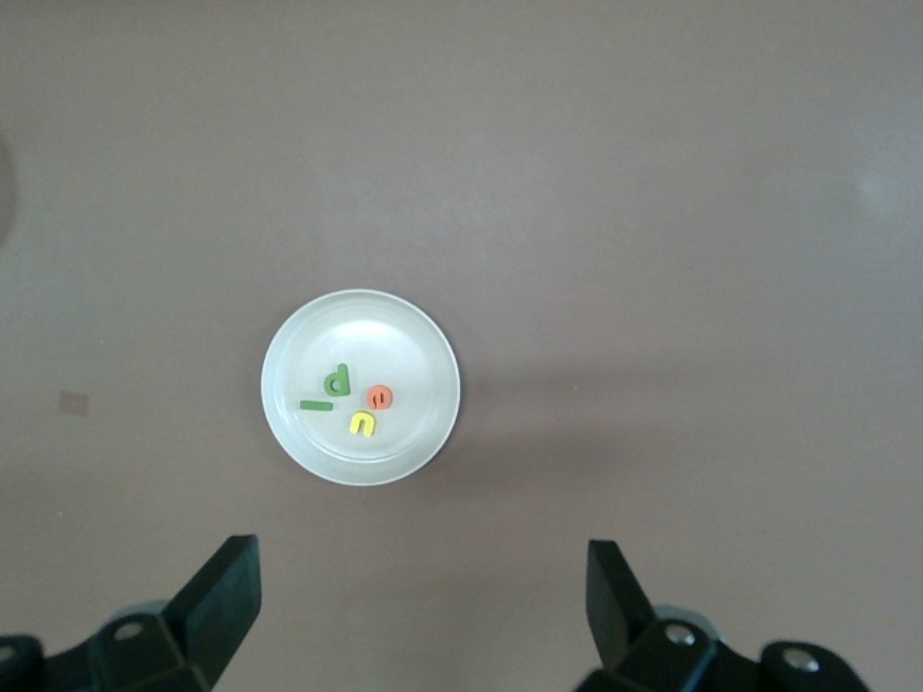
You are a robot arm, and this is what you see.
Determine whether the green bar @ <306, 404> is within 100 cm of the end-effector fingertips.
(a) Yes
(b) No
(a) Yes

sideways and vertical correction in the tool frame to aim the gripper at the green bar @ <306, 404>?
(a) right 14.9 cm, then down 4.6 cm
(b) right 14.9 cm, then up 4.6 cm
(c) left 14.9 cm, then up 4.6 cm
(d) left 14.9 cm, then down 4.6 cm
(d) left 14.9 cm, then down 4.6 cm

